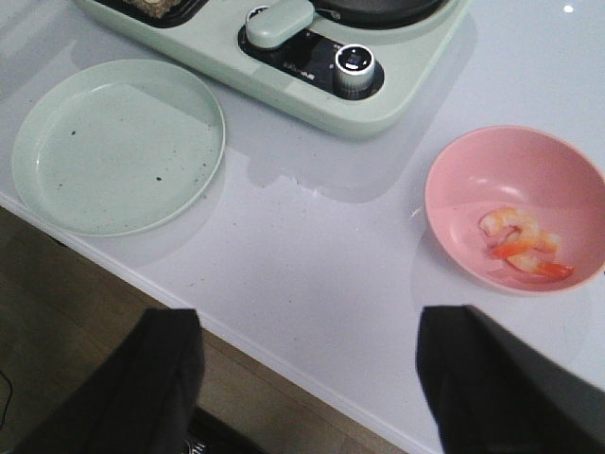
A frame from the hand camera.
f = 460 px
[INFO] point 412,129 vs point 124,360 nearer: point 124,360
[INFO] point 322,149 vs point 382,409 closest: point 382,409
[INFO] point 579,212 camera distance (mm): 358
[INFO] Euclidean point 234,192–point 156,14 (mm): 172
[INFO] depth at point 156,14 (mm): 415
